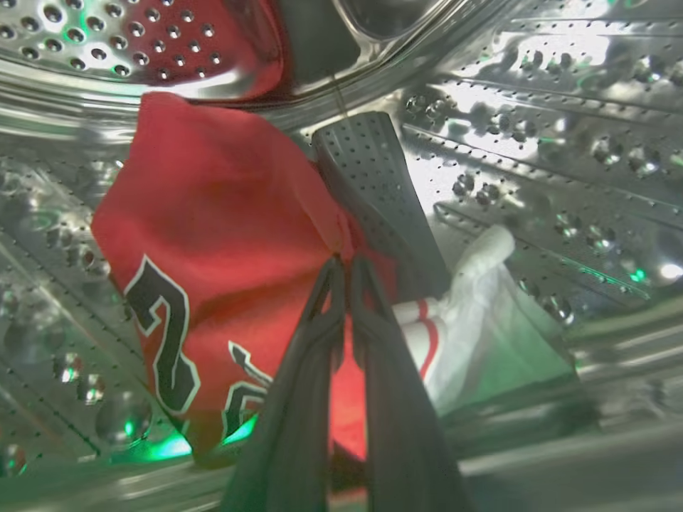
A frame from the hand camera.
- Let me know the depth of the surface at (x=485, y=25).
Options: 420 mm | 734 mm | 1281 mm | 241 mm
- 241 mm
- distance from camera to the surface at (x=427, y=57)?
Options: 144 mm | 265 mm
- 265 mm
- What's the range from the camera to the surface at (x=387, y=45)?
Options: 270 mm | 572 mm
- 270 mm
- What's the distance to the surface at (x=326, y=80) from the camera position?
Options: 167 mm | 280 mm | 468 mm
- 280 mm
